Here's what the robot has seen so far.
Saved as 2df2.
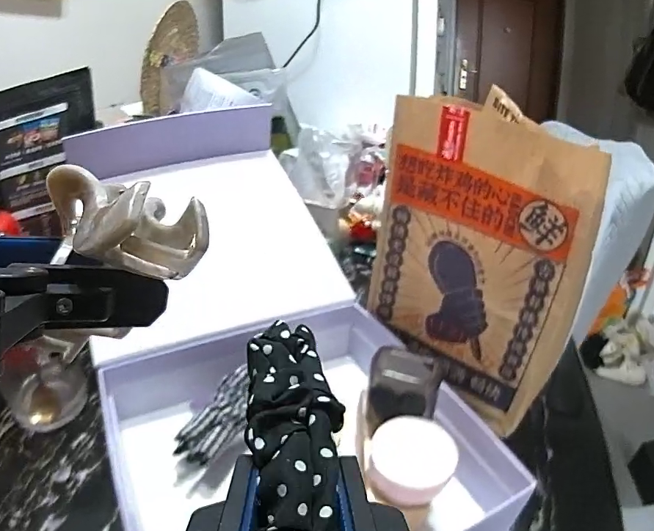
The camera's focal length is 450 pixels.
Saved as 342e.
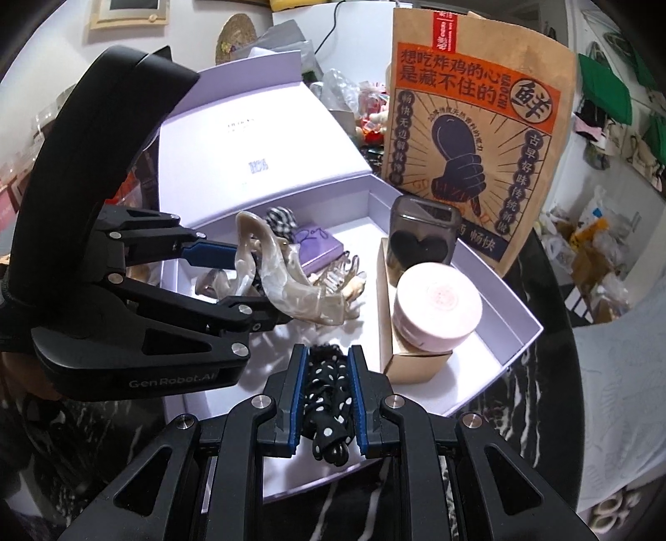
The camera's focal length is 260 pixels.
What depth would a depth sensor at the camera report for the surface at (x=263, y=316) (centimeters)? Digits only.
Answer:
12.6
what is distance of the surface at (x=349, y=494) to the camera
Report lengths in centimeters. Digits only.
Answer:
11.8
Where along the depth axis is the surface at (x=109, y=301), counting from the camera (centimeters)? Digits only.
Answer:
6.7
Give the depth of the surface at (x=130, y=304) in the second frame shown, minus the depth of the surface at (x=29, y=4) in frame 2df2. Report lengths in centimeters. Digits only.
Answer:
-43.3
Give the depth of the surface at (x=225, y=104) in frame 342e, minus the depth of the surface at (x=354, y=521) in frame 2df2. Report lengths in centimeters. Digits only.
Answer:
19.0
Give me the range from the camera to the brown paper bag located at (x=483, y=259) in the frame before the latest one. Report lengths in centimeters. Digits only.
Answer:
30.4
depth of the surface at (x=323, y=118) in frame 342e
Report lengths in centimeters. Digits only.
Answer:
27.2
